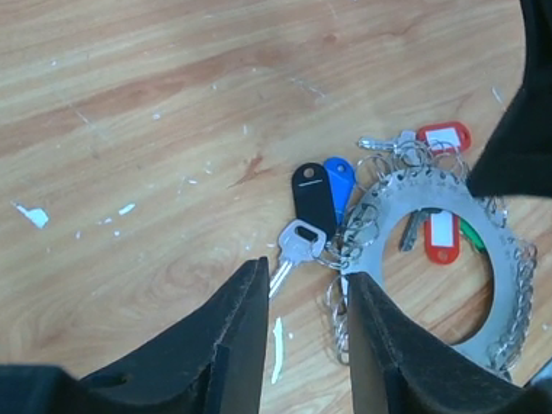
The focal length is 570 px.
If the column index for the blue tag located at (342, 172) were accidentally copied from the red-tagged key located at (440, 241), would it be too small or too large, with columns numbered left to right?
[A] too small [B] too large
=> [B] too large
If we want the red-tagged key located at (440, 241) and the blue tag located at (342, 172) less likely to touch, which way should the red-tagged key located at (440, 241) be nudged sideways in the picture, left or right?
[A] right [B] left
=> [A] right
